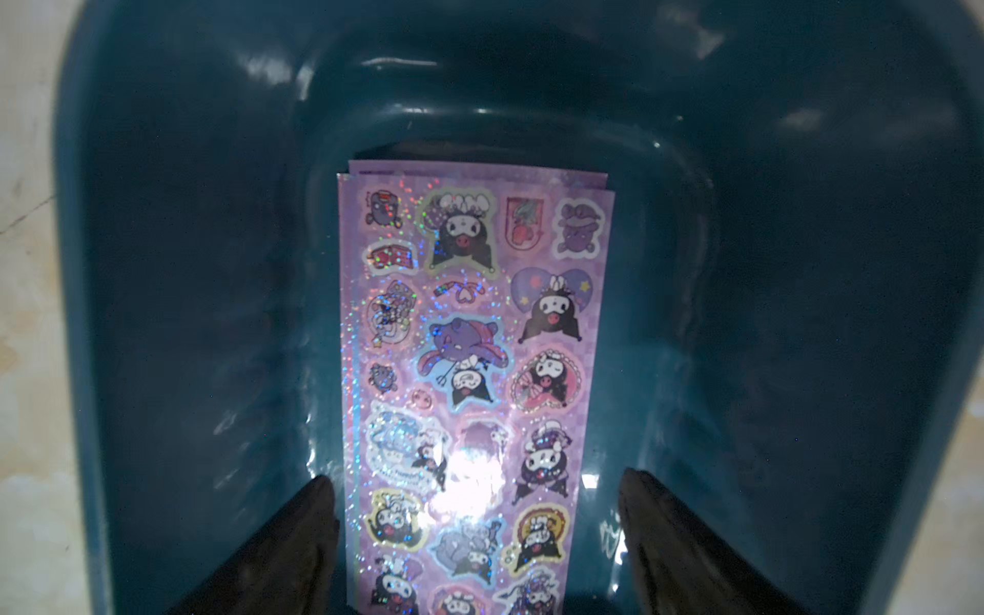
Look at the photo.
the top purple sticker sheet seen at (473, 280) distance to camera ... 11.5 cm
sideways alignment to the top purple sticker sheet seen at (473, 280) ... 0.3 cm left
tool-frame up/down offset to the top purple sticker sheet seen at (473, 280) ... 4.1 cm up
